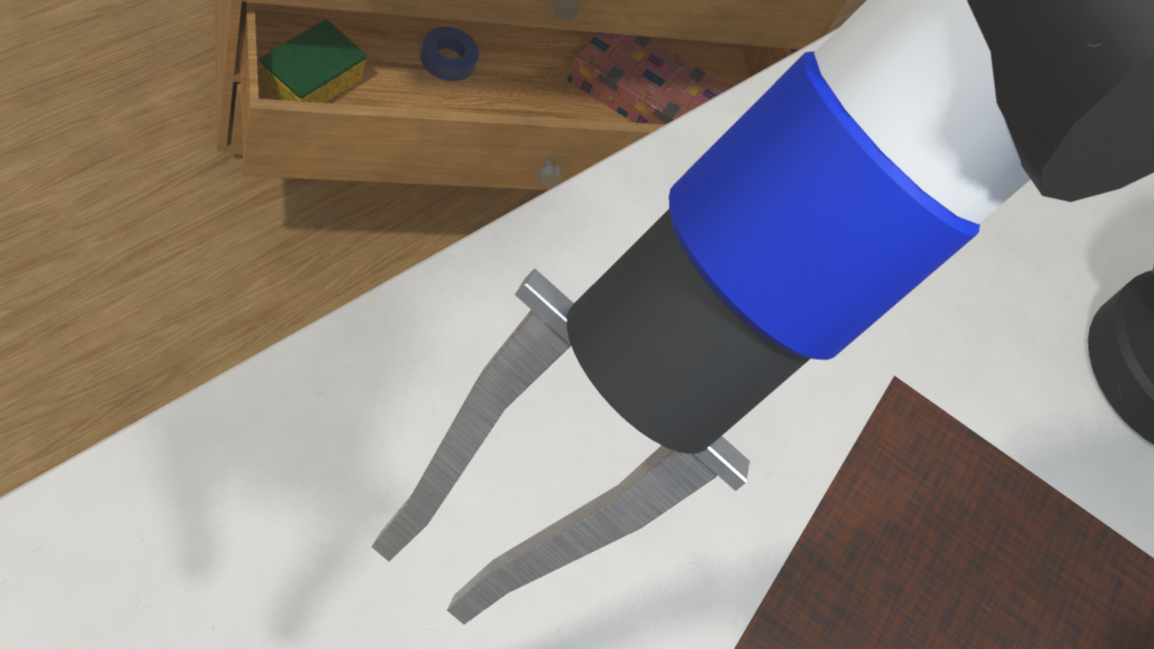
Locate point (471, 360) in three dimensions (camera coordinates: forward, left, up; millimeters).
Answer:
(697, 55, -18)

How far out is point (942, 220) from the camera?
0.373 metres

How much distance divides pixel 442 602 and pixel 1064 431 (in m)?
0.386

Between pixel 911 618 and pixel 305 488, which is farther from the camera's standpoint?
pixel 911 618

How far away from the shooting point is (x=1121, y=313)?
2.623 ft

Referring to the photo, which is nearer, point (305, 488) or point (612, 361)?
point (612, 361)

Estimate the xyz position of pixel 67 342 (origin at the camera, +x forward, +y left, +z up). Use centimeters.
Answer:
(135.9, 51.2, -1.9)

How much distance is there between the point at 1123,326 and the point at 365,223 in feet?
3.073

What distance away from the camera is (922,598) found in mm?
699

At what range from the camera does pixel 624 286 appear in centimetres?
41.6

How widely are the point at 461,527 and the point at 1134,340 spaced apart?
41.6 centimetres

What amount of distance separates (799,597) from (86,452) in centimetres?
35.0

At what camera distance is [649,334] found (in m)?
0.407

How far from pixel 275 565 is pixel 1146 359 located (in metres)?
0.505

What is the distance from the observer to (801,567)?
0.688 m

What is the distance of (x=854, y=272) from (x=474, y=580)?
19.5 cm

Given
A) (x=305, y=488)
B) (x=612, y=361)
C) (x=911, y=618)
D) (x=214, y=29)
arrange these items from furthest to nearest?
1. (x=214, y=29)
2. (x=911, y=618)
3. (x=305, y=488)
4. (x=612, y=361)

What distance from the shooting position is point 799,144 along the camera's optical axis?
14.79 inches

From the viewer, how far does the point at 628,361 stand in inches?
16.20

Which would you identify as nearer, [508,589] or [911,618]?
[508,589]

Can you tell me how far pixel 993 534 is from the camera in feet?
2.402

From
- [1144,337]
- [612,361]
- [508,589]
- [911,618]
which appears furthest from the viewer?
[1144,337]

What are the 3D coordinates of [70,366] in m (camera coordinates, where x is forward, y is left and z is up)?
(1.347, 0.504, -0.042)
